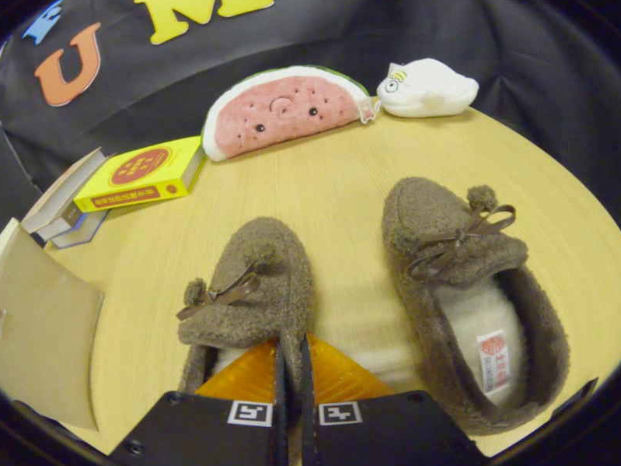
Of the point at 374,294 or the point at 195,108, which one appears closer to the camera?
the point at 374,294

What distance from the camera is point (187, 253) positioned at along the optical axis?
25.7 cm

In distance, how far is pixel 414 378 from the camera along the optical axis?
4.76 inches

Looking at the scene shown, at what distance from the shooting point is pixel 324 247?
22.0 cm

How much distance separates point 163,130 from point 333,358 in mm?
778

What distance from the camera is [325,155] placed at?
34.6 cm

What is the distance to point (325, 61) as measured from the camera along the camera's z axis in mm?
522

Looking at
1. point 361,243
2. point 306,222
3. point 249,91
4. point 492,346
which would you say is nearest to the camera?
point 492,346

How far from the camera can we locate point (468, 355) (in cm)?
11.8

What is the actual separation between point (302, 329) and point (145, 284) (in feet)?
0.687

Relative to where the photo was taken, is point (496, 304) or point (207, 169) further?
point (207, 169)

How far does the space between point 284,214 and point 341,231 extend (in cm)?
7.1

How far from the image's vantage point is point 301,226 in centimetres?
24.7

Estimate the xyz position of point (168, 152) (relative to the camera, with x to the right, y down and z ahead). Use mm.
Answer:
(-276, -179, 406)

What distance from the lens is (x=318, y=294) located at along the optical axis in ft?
0.614

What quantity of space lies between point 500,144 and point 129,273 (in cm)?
57.5

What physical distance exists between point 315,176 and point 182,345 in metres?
0.261

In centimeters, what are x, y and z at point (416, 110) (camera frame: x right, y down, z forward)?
(18.8, -24.1, 35.7)

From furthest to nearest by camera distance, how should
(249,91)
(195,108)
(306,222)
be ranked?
(195,108), (249,91), (306,222)

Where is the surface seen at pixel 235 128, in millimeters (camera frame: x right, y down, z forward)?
(-122, -197, 367)

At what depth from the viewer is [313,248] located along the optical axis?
222 millimetres

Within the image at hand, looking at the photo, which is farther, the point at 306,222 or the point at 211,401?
the point at 306,222

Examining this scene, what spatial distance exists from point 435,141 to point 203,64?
0.610m
